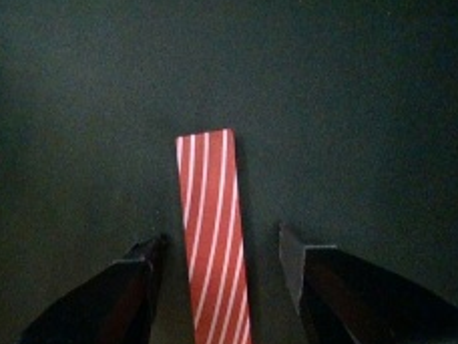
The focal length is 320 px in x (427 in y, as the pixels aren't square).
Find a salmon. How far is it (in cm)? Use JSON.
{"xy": [213, 244], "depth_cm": 14.4}
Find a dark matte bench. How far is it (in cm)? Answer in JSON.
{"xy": [67, 73], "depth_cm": 16.1}
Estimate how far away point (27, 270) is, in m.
0.17
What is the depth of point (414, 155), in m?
0.15
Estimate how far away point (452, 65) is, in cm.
14.8
